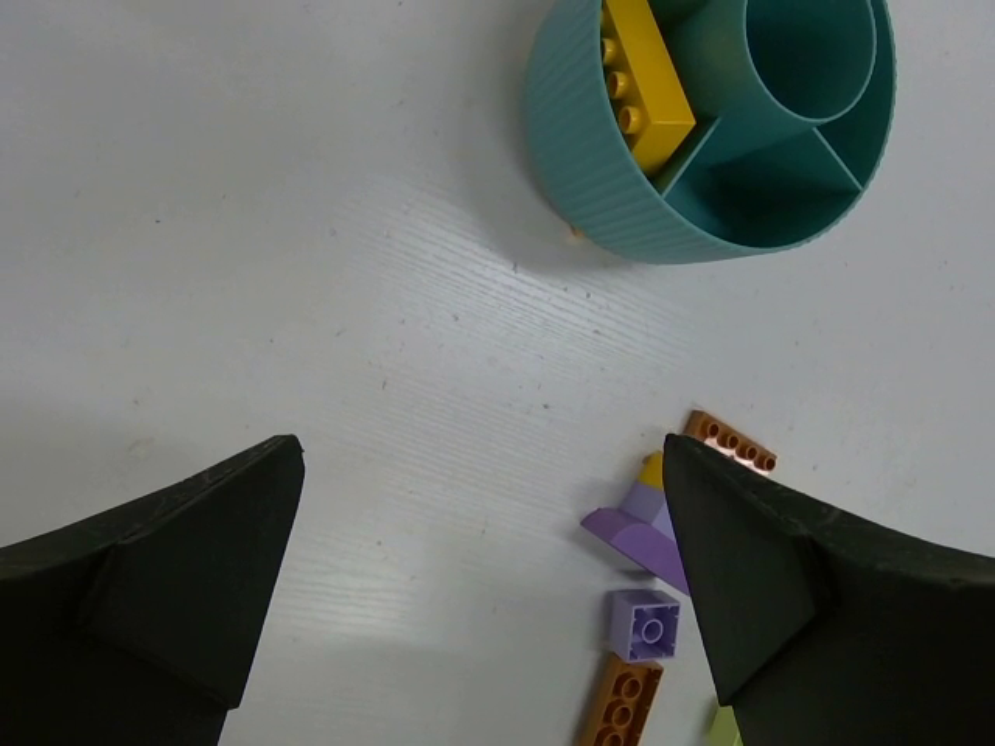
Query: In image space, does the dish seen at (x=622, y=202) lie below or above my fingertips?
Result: The dish seen at (x=622, y=202) appears above the fingertips in the image.
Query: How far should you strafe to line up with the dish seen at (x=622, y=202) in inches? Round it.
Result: It's 2 in right.
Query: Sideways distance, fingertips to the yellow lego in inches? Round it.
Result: Just about 2 in right.
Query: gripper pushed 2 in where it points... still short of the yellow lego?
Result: Yep.
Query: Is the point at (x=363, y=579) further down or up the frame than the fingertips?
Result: In the frame, the point at (x=363, y=579) appears further down.
